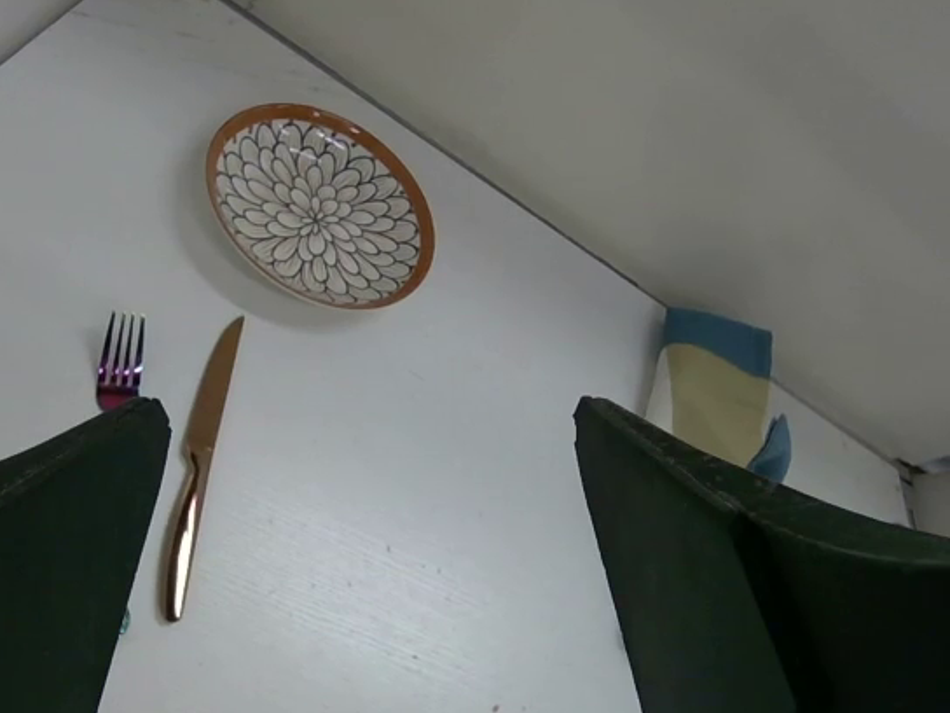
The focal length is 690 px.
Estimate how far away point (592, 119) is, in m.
0.675
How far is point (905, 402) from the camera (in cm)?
84.4
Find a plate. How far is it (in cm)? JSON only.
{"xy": [311, 196], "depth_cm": 59.8}
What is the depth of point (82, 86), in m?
0.537
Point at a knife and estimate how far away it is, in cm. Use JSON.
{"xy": [203, 429], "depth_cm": 45.7}
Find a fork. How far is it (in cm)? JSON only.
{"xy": [121, 359], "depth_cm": 44.9}
